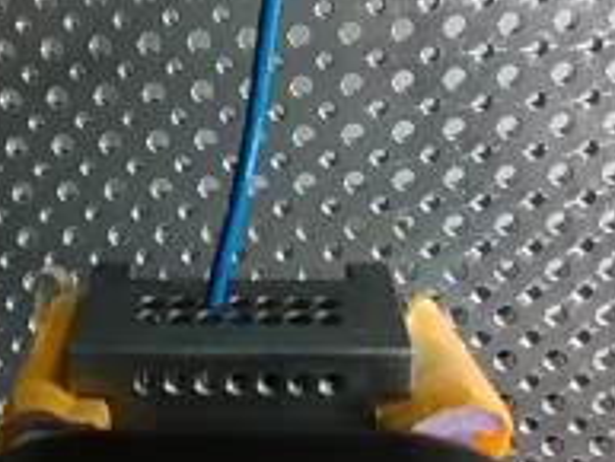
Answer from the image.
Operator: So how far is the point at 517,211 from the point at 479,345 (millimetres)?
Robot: 61 millimetres.
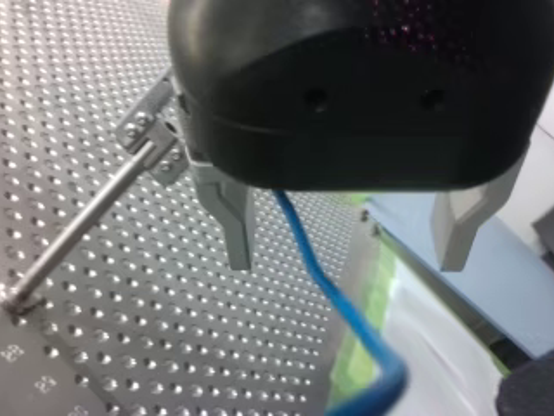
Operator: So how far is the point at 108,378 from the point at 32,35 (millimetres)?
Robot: 317 millimetres.
